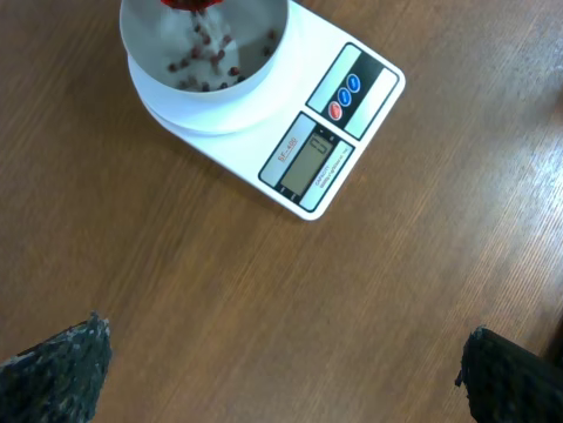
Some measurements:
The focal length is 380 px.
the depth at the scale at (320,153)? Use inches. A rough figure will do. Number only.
13
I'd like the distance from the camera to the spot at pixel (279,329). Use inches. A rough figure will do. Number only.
13
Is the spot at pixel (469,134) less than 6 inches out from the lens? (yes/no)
no
